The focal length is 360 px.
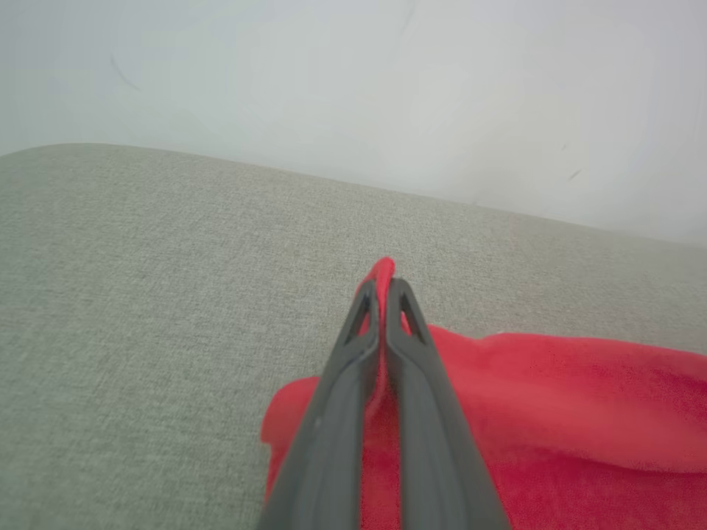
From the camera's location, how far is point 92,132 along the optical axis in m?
0.473

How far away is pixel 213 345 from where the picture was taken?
0.169 m

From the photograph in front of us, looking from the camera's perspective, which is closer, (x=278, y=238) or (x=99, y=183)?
(x=278, y=238)

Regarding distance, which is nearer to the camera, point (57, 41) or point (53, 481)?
point (53, 481)

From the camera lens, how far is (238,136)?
46.8 cm

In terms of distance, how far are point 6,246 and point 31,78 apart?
37.0 cm

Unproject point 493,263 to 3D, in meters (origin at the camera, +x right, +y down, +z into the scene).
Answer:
(0.106, -0.001, 0.260)

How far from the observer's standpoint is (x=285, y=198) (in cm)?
29.3

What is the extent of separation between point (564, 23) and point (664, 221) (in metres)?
0.334

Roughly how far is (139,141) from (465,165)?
1.403 feet

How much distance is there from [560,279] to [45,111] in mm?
614

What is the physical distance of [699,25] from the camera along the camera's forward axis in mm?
354

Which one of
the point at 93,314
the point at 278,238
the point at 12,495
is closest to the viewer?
the point at 12,495

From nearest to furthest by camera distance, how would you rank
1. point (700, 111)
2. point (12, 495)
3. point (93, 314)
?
point (12, 495)
point (93, 314)
point (700, 111)

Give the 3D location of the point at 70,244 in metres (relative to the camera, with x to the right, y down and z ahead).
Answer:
(-0.163, -0.012, 0.212)

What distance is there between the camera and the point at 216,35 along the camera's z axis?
404 mm

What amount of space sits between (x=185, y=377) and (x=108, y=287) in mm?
74

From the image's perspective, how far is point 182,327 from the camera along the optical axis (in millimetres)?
175

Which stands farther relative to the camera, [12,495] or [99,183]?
[99,183]

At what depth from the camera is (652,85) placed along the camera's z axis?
1.295ft

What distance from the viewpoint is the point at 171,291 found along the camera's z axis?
0.192 metres

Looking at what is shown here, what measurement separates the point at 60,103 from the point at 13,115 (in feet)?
0.238

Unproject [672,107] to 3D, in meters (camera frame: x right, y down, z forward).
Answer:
(0.396, -0.197, 0.406)
